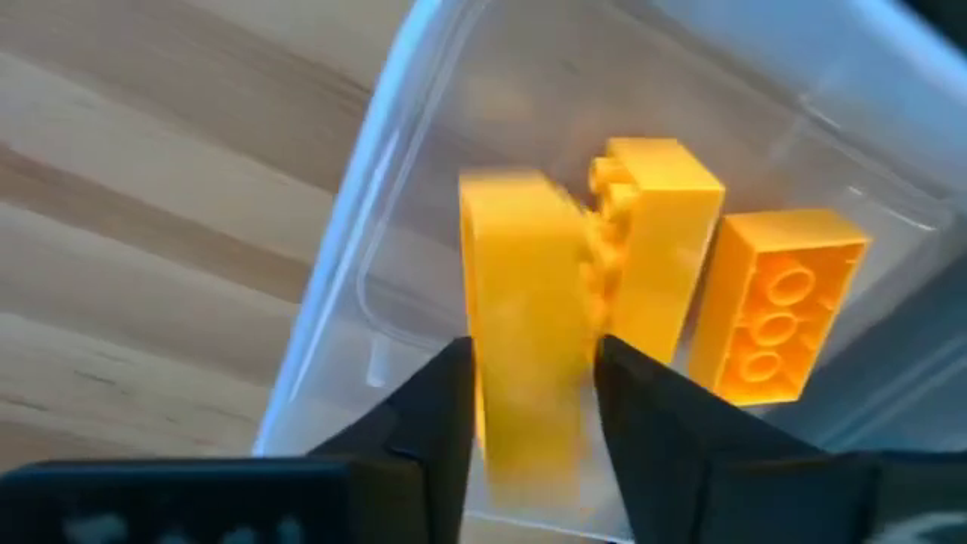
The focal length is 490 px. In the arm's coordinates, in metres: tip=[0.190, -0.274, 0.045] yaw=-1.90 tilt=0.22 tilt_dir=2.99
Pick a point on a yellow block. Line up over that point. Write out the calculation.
Yellow block: pixel (538, 369)
Spot straight below the gripper: (539, 358)
Gap right in the picture ≈ 0.000 m
Gap up in the picture ≈ 0.001 m
Picture right, in the arm's axes = (cos(yaw), sin(yaw)) = (cos(-1.90), sin(-1.90)) = (-0.323, -0.946)
Picture up, in the arm's axes = (-sin(yaw), cos(yaw)) = (0.946, -0.323)
Move = gap right * picture right + gap up * picture up = 0.000 * (-0.323, -0.946) + 0.001 * (0.946, -0.323) = (0.001, 0.000) m
Goal = tip + move = (0.190, -0.274) + (0.001, 0.000) = (0.191, -0.274) m
Length of the move = sqrt(0.001^2 + 0.000^2) = 0.001 m
Lined up already (within 0.02 m)? 0.001 < 0.02, so yes
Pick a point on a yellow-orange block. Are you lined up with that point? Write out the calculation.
Yellow-orange block: pixel (787, 256)
Spot straight below the gripper: (539, 358)
Gap right in the picture ≈ 0.071 m
Gap up in the picture ≈ 0.007 m
Picture right, in the arm's axes = (cos(yaw), sin(yaw)) = (cos(-1.90), sin(-1.90)) = (-0.323, -0.946)
Picture up, in the arm's axes = (-sin(yaw), cos(yaw)) = (0.946, -0.323)
Move = gap right * picture right + gap up * picture up = 0.071 * (-0.323, -0.946) + 0.007 * (0.946, -0.323) = (-0.016, -0.069) m
Goal = tip + move = (0.190, -0.274) + (-0.016, -0.069) = (0.174, -0.343) m
Length of the move = sqrt((-0.016)^2 + (-0.069)^2) = 0.071 m
Lined up (within 0.02 m)? 0.071 >= 0.02, so no
